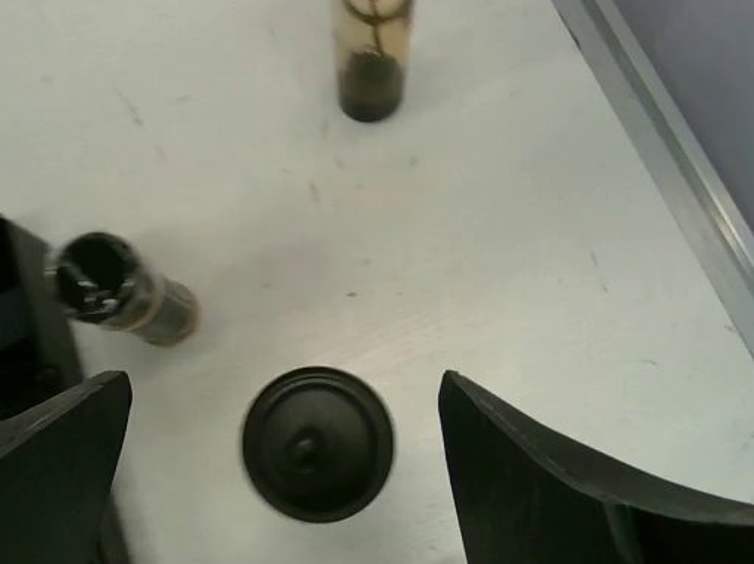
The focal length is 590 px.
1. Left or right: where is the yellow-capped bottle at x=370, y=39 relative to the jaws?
right
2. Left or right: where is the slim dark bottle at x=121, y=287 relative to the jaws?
left
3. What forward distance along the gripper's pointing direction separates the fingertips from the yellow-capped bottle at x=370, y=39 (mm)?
about 215 mm
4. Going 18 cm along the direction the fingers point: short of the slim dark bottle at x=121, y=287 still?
no
